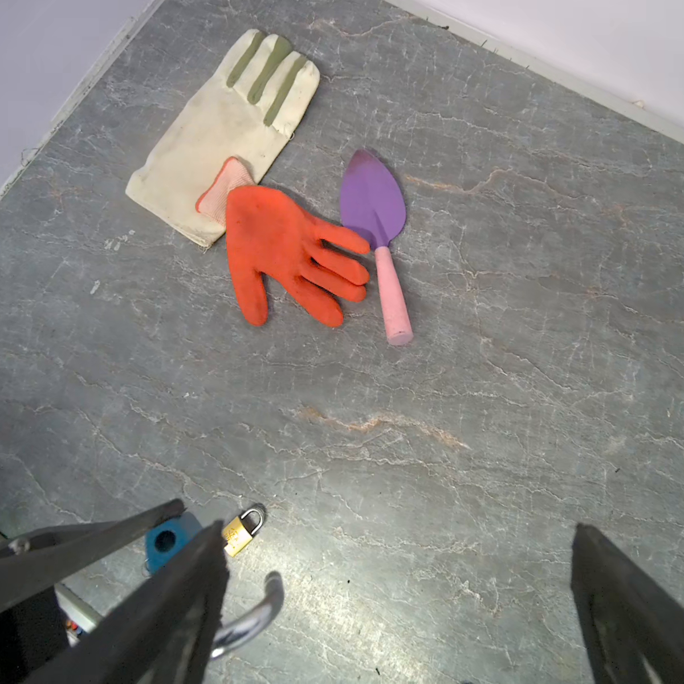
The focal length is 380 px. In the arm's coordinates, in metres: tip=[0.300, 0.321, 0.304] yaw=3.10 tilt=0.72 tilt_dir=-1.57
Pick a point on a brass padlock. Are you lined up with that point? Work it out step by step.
Brass padlock: at (237, 535)
Where the gripper would land if lowered straight down: (402, 463)
Gap right in the picture ≈ -0.156 m
Gap up in the picture ≈ -0.061 m
Picture right, in the arm's axes = (cos(yaw), sin(yaw)) = (cos(3.10), sin(3.10)) = (-0.999, 0.042)
Picture up, in the arm's axes = (-sin(yaw), cos(yaw)) = (-0.042, -0.999)
Move = gap right · picture right + gap up · picture up = -0.156 · (-0.999, 0.042) + (-0.061) · (-0.042, -0.999) = (0.158, 0.054) m
Goal = tip + move = (0.300, 0.321) + (0.158, 0.054) = (0.458, 0.375) m
Distance to move = √(0.158² + 0.054²) = 0.167 m
Lined up (within 0.02 m)? 0.167 ≥ 0.02, so no
